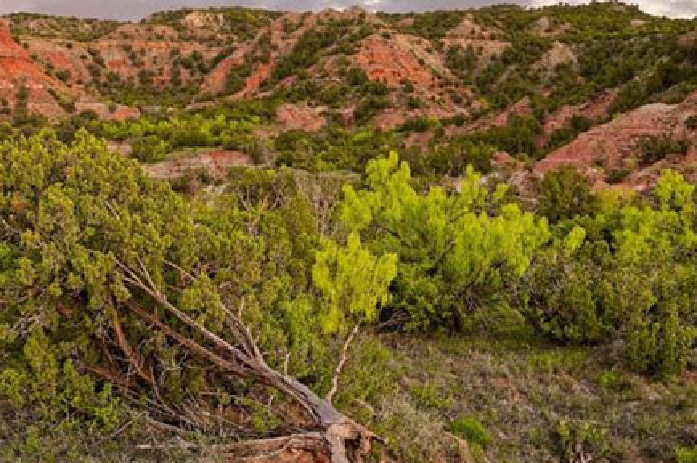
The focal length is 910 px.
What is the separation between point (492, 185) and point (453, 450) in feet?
99.3

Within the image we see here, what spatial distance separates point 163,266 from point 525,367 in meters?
8.16

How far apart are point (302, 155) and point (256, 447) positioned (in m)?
38.8

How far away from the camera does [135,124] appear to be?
5836 centimetres

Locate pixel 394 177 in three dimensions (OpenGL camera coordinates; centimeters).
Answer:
(111, 130, -2194)

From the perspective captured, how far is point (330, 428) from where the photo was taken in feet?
39.8

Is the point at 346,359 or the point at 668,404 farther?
the point at 668,404

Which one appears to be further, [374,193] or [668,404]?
[374,193]

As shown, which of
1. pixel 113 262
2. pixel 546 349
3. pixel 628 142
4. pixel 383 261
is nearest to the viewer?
pixel 113 262

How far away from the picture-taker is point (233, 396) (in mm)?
13110

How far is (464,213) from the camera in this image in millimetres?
20448

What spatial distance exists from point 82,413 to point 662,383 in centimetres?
1117

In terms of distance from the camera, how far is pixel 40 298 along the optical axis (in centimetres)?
1256

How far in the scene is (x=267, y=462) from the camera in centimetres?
1165

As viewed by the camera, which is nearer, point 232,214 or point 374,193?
point 232,214

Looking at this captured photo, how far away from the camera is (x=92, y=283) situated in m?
12.1

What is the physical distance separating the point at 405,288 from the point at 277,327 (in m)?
6.50

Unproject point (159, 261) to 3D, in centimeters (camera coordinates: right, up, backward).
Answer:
(-260, -40, -1292)

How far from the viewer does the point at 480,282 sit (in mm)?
20377

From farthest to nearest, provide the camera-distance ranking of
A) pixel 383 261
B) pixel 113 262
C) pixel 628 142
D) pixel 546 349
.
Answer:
pixel 628 142 → pixel 546 349 → pixel 383 261 → pixel 113 262

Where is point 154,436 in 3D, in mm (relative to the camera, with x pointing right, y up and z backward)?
(-2524, -2670, -12461)

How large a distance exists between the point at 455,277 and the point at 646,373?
14.7 ft

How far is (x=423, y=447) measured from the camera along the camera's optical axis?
1318 centimetres
